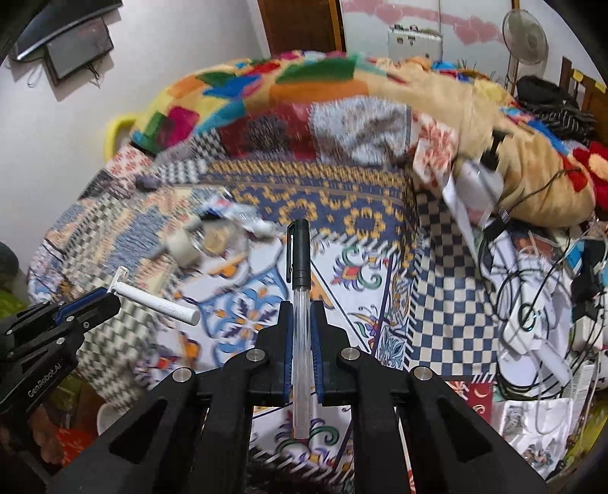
Query: For this image, determine the depth of the black cap at <299, 258>. Give it in cm. Roughly is fine. Say it as you would aloud.
Result: Fourteen centimetres.
Query: Please report the distance between the lens and the razor at <157, 304>. Give it in cm. Roughly is fine. Say it as you would aloud.
Result: Twelve centimetres.
Query: Kindly provide the distance between the razor at <157, 304> and point <288, 213>. Give it in cm. Roughly is fine. Say it as you would aloud.
Result: Seventeen centimetres.
Query: Which is farther out, point <478, 213> or point <473, 342>?
Result: Point <478, 213>.
Query: What's the depth to point <112, 350> in cm? Roughly is fine. Say it as you would aloud.
Result: Nineteen centimetres.
Query: Camera distance of point <288, 213> in cm? Roughly is fine. Say it as you would aloud.
Result: Twenty-five centimetres.
Query: How far away does point <293, 79> sit from the point where this was shot in cm? Roughly is fine. Say it as you would aloud.
Result: Thirty-six centimetres.
Query: Distance, the black cap at <299, 258> to point <132, 201> in cm? Roughly is fine. Say it as you would aloud.
Result: Forty centimetres.
